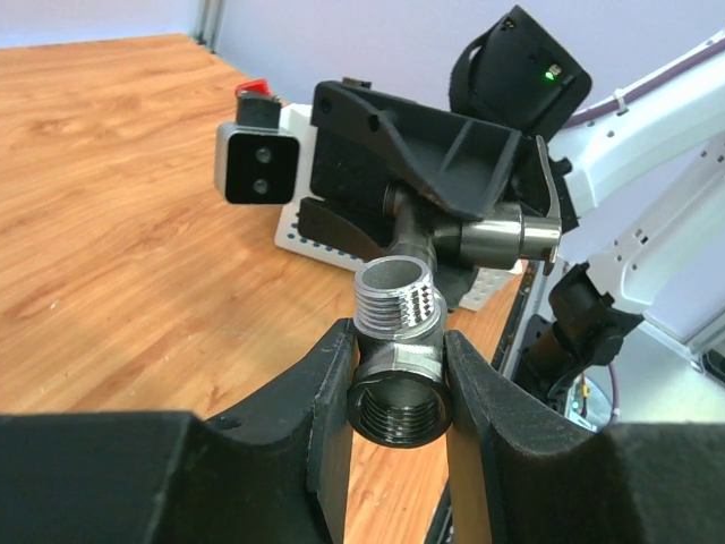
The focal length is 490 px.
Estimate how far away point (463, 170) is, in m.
0.20
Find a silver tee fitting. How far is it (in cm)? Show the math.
Pixel: (400, 408)
Edges: (399, 255), (399, 447)
Span in pixels = 447 − 255 = 192 px
Real span ≈ 4.8 cm
Distance from the camera = focal length × real span ÷ span in pixels = 490 × 4.8 ÷ 192 = 12.2 cm
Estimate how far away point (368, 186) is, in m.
0.25
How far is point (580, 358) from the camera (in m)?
0.52
